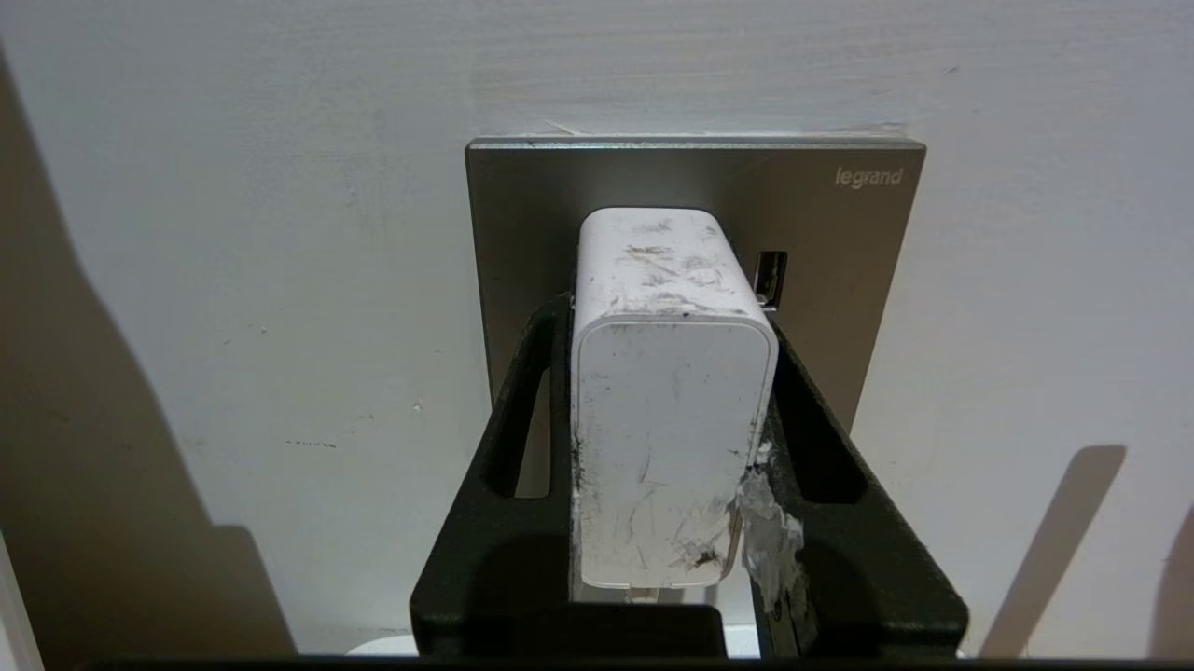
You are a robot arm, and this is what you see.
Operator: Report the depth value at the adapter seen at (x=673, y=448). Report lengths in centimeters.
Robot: 9.8 centimeters.
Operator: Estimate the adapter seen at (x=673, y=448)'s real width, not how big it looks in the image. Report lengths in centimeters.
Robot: Looks like 3.0 centimeters.
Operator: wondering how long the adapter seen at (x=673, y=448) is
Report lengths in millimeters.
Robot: I'd say 72 millimeters.
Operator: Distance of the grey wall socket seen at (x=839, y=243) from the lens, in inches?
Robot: Looks like 4.9 inches.
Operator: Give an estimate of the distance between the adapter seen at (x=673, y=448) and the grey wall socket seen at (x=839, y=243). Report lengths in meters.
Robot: The distance is about 0.059 meters.
